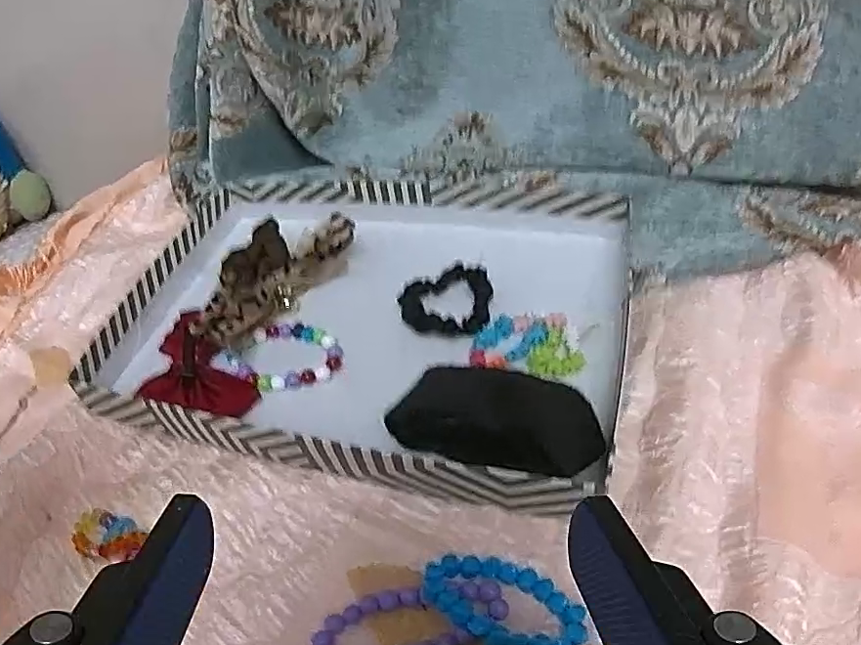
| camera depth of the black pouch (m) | 0.28 |
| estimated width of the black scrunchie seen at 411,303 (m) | 0.06 |
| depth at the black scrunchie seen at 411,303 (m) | 0.38 |
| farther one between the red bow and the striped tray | red bow |
